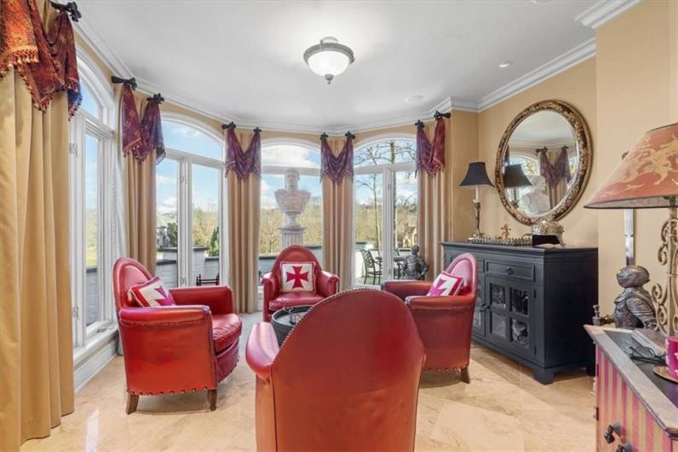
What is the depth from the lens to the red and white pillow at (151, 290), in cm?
236.3
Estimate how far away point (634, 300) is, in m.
1.70
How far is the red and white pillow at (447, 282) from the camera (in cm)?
267.2
